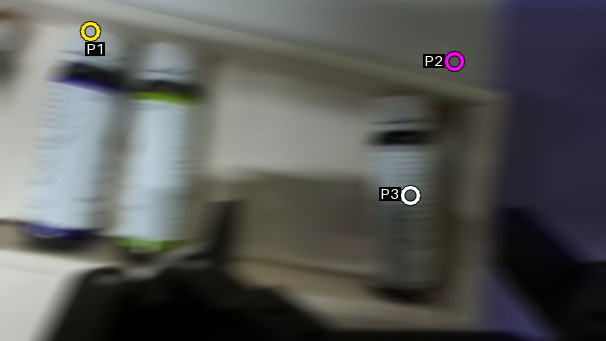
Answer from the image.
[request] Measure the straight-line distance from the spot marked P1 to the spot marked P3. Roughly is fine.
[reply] 13 centimeters
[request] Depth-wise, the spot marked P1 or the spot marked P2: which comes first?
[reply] The spot marked P1
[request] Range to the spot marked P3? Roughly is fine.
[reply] 19 centimeters
